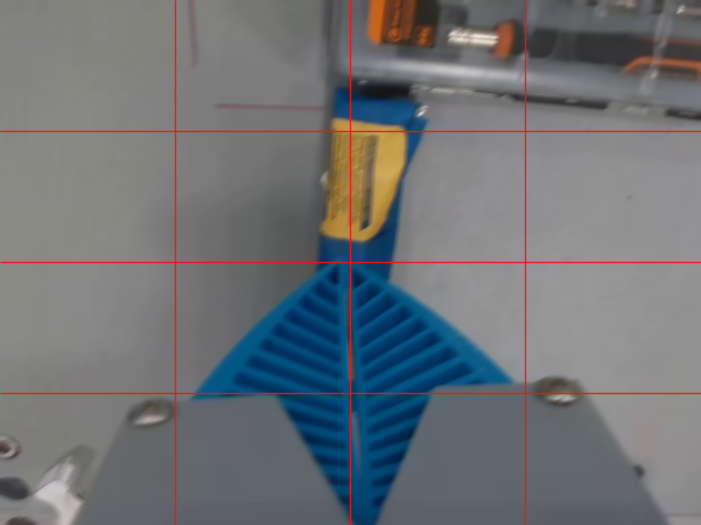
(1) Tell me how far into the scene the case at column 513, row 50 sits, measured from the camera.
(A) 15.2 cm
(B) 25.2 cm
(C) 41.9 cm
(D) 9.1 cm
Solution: (B)
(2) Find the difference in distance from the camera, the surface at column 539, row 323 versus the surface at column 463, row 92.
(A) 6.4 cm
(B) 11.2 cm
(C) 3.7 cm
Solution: (A)
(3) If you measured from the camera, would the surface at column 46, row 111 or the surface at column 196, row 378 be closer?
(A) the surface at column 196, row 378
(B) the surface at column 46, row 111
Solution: (B)
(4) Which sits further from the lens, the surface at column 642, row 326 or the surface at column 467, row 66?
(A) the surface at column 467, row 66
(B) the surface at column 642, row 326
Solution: (B)
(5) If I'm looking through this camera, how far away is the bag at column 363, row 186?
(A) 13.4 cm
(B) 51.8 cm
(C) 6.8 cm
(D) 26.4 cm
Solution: (D)
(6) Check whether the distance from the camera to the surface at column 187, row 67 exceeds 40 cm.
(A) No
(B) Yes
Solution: (A)
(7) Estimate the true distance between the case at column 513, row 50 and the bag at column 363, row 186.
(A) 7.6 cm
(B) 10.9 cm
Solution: (A)
